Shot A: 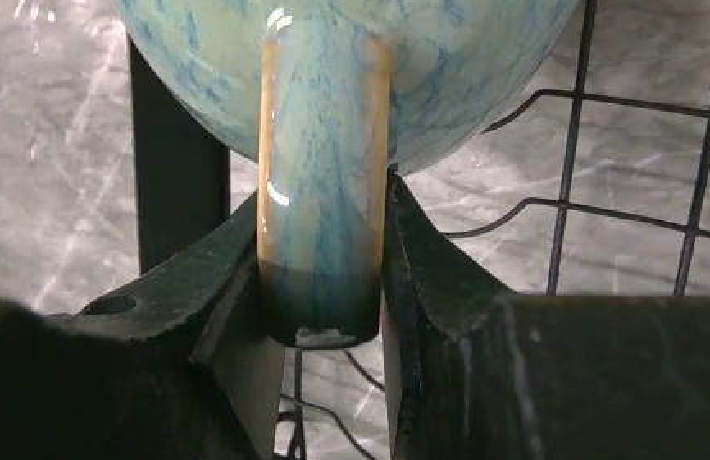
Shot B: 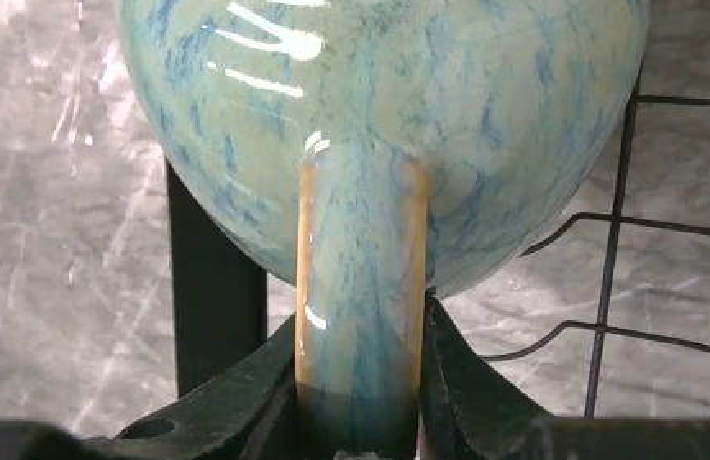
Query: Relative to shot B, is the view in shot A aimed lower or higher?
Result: lower
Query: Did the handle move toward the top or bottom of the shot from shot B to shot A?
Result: top
